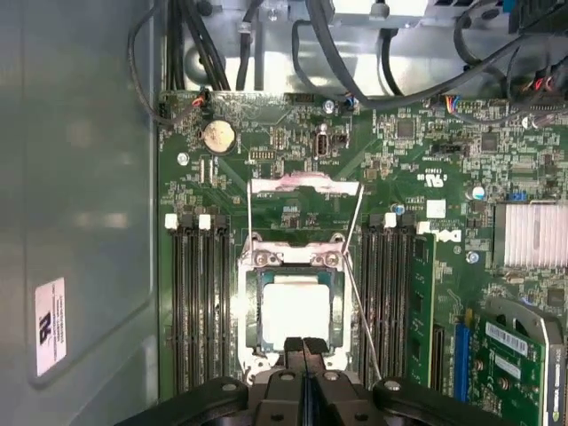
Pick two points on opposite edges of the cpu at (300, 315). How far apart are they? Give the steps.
Physical size ~ 4.5 cm
Edges: (261, 317), (329, 315)
Size in pixels = sqrt((329 - 261)**2 + (317 - 315)**2) = 68 px
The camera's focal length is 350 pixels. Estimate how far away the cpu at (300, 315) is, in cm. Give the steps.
Distance = focal length * physical size / size in pixels = 350 * 4.5 / 68 = 23.2 cm
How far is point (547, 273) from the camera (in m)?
0.243
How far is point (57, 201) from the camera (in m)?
0.125
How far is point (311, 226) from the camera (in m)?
0.236
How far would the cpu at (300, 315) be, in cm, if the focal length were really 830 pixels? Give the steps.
Distance = focal length * physical size / size in pixels = 830 * 4.5 / 68 = 54.9 cm
